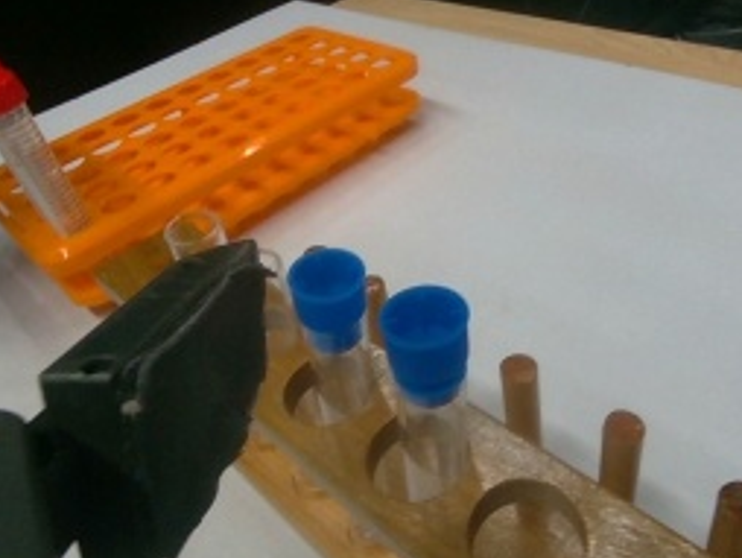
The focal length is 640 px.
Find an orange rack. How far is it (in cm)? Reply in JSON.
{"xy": [229, 141], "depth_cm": 35.4}
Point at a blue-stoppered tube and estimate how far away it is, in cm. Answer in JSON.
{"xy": [422, 319], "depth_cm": 11.5}
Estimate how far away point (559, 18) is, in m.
1.612
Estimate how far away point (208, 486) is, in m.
0.076
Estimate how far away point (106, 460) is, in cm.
6.2
